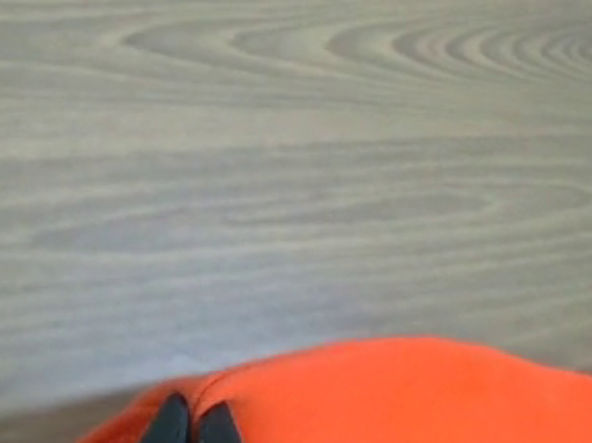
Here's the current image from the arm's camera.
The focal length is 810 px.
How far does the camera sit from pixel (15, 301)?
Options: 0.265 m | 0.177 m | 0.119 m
0.265 m

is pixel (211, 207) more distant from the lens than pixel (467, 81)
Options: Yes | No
No

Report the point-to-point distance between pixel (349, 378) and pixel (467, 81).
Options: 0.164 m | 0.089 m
0.164 m

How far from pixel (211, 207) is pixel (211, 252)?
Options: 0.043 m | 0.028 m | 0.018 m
0.018 m

